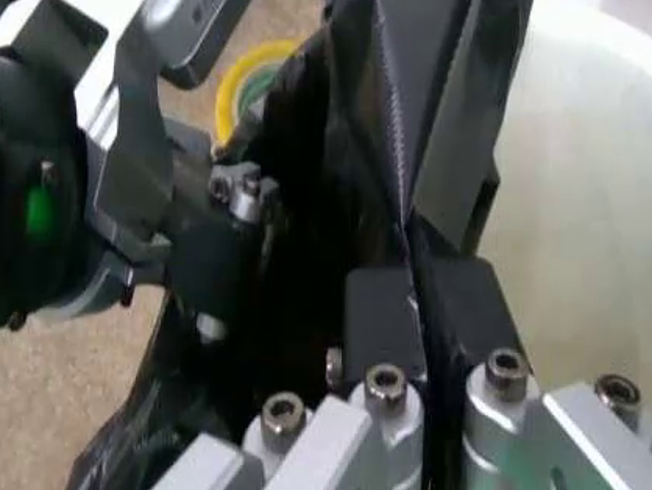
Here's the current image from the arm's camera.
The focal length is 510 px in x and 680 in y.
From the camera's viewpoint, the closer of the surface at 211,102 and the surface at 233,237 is the surface at 233,237.
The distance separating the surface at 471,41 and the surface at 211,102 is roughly 48.1 centimetres.
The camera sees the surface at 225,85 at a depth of 53.0 centimetres.
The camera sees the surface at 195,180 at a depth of 17.9 centimetres.
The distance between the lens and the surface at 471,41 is 13.4 centimetres.
